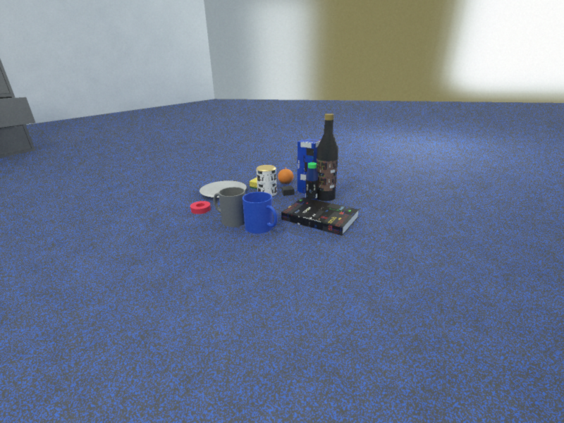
<question>From where the camera stands, is the surface at (154, 199) or the book seen at (321, 215) closer?</question>
<answer>The book seen at (321, 215).</answer>
<question>Report the depth value at the surface at (87, 396).</question>
<answer>428 mm.</answer>
<question>Looking at this photo, what's the depth of the bottle seen at (327, 162)?</question>
<answer>1005 mm.</answer>
<question>Need depth of the surface at (300, 177) from the camera.</question>
<answer>1119 mm.</answer>
<question>I need to know which of the surface at (228, 215) and the surface at (338, 201) is farther from the camera.</question>
<answer>The surface at (338, 201).</answer>
